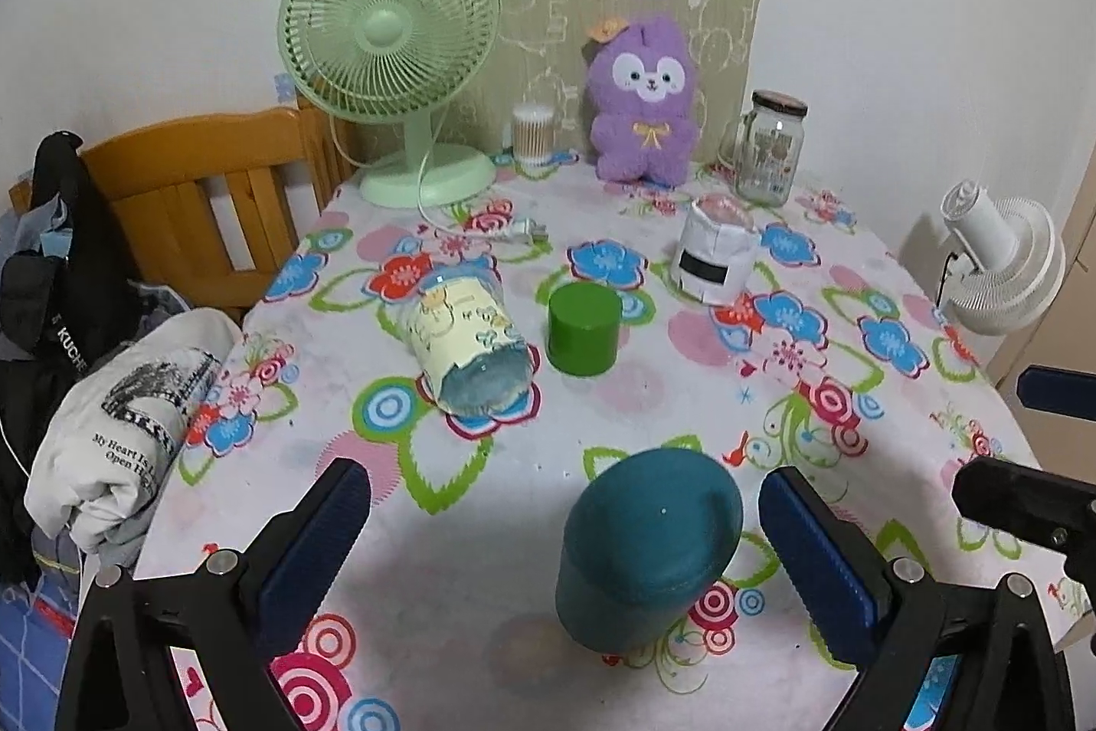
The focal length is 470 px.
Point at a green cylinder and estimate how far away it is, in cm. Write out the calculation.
Pixel: (584, 330)
Edges: (582, 377), (586, 281)
Size in the image = sqrt((586 - 582)^2 + (377 - 281)^2) = 96 px
True size: about 6.6 cm
Distance from the camera = focal length * true size / size in the image = 470 * 6.6 / 96 = 32.3 cm
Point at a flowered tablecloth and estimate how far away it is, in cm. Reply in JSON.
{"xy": [481, 560], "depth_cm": 22.4}
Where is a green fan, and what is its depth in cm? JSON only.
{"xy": [393, 47], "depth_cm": 35.2}
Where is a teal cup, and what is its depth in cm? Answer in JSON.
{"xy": [646, 549], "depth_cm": 12.9}
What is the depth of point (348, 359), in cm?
32.9
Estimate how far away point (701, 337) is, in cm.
36.1
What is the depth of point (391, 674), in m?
0.17
